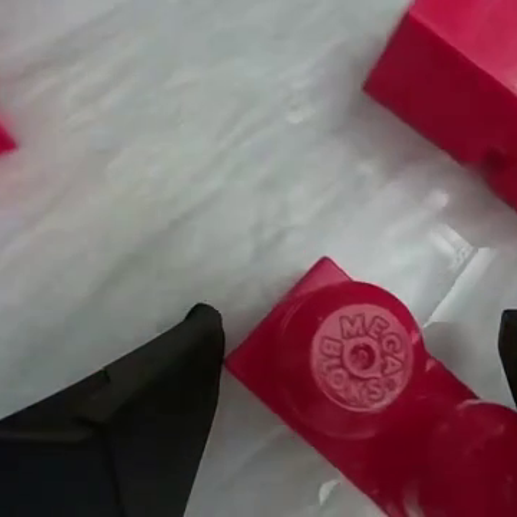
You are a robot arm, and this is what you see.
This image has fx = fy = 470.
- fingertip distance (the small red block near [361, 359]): 2.7 cm
